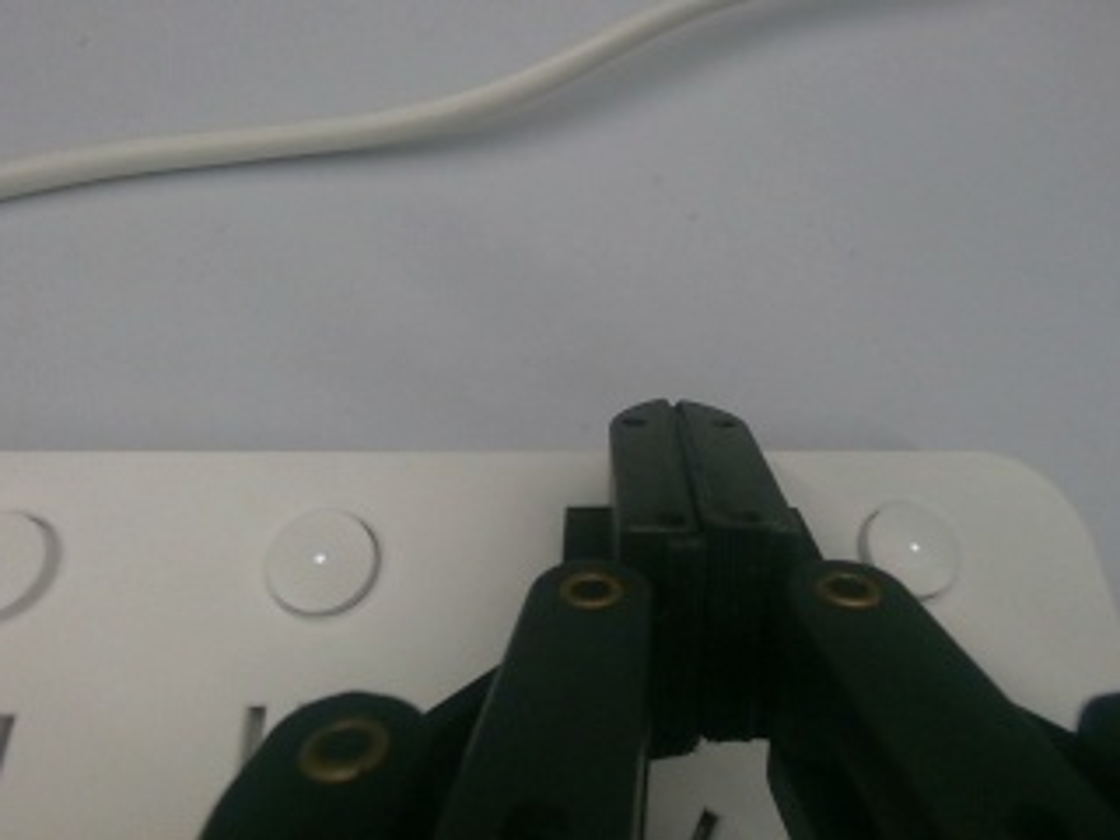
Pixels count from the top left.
<question>Tell me how wide one of the round white buttons is.</question>
<answer>1.4 centimetres</answer>
<question>Find the distance between the round white buttons and the camera.</question>
<answer>10.3 centimetres</answer>
